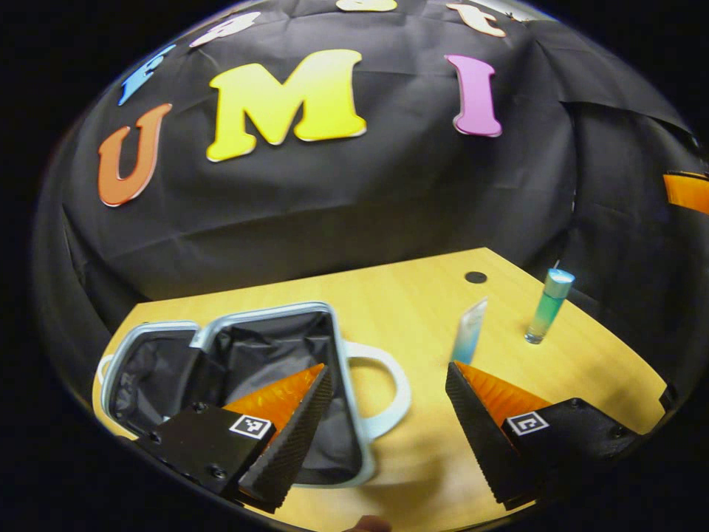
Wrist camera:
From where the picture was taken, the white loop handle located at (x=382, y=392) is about 26.1 centimeters away.
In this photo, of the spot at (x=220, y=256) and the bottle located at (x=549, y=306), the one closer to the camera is the bottle located at (x=549, y=306).
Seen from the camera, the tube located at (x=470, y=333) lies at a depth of 24.7 centimeters.
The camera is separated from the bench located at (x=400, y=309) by 41.5 centimeters.
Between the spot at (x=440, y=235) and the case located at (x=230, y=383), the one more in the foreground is the case located at (x=230, y=383).
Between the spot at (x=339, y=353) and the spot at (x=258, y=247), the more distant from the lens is the spot at (x=258, y=247).
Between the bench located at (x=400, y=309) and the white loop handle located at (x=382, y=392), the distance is 18.8 centimeters.
